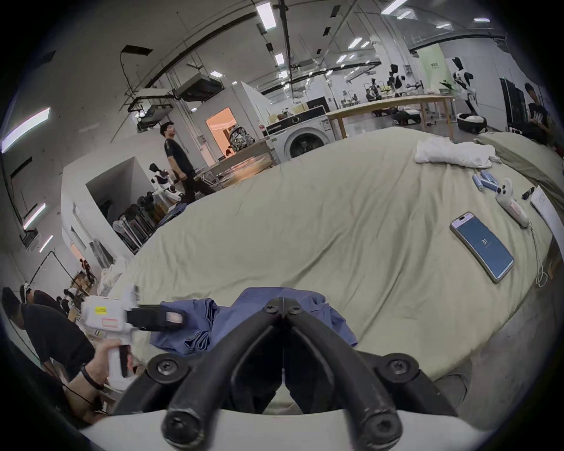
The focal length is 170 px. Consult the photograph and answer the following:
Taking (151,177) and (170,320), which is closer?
(170,320)

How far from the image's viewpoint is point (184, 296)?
0.382 m

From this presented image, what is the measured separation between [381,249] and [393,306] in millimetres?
111

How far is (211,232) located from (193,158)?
21.032 ft

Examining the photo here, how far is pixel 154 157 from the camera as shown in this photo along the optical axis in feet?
13.856

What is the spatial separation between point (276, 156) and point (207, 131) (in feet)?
19.266

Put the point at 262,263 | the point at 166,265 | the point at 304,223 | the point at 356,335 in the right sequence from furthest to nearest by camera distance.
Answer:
the point at 166,265 > the point at 304,223 > the point at 262,263 > the point at 356,335

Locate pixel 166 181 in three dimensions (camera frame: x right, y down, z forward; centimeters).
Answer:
(-283.0, -108.4, 338.4)

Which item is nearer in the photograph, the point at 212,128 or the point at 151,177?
the point at 151,177

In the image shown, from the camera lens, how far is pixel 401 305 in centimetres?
17.8

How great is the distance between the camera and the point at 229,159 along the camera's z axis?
1.673 m

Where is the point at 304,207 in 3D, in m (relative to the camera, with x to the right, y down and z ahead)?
(0.066, -0.055, 0.487)

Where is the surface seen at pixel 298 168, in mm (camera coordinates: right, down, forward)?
(81, -290, 807)

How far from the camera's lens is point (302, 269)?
317 mm

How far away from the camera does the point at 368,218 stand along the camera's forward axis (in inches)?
13.33

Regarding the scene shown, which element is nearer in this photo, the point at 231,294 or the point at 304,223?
the point at 231,294

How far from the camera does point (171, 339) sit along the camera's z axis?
22.5 centimetres

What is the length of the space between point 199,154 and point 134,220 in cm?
340.2

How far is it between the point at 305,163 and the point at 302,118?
850mm

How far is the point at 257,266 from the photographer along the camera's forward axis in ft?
1.232

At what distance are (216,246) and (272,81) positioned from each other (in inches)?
341.77

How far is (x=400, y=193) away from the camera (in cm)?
34.4

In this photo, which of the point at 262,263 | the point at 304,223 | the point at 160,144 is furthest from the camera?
the point at 160,144
